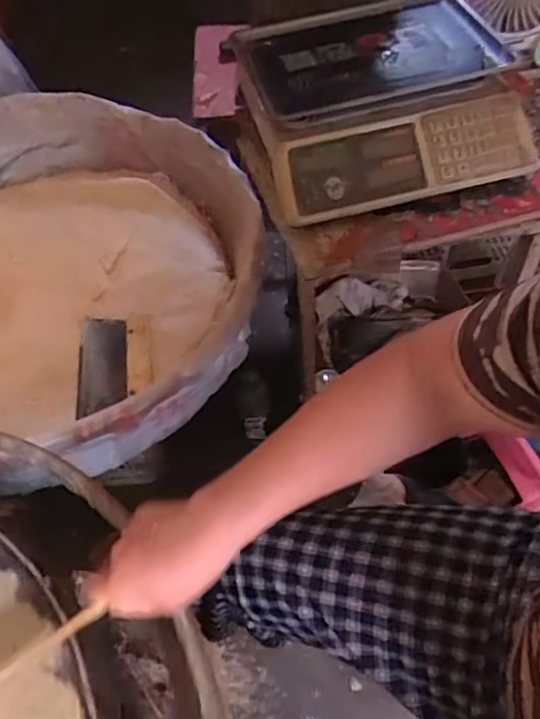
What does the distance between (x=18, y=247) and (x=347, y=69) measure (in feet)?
2.07

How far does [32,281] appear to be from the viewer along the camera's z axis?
1040mm

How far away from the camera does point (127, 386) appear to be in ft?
3.12

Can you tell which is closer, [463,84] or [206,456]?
[463,84]

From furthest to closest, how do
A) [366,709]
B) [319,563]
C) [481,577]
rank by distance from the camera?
[366,709]
[319,563]
[481,577]

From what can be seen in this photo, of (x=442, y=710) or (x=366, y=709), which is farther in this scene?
(x=366, y=709)

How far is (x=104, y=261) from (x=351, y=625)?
73.5 cm

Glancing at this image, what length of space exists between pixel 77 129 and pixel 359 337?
0.69 m

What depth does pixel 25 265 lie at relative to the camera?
1052 mm

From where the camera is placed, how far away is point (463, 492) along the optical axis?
42.33 inches

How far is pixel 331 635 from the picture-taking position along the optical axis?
607mm

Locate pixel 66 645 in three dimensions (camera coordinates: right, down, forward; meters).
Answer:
(-0.170, 0.239, 0.512)

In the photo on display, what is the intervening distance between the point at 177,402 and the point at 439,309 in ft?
1.95

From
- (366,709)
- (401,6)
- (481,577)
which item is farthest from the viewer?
(366,709)

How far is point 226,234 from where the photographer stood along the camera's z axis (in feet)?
3.88

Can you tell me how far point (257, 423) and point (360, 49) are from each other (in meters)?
0.65

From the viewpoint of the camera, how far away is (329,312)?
1.22 meters

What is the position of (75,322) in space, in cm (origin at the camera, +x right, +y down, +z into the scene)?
(-32.4, -6.3, 101.6)

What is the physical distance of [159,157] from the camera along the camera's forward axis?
1.20 m

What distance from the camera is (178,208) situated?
1.12m

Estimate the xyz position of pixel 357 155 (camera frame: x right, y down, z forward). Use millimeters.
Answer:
(108, -251, 750)

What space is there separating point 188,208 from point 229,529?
0.80 metres
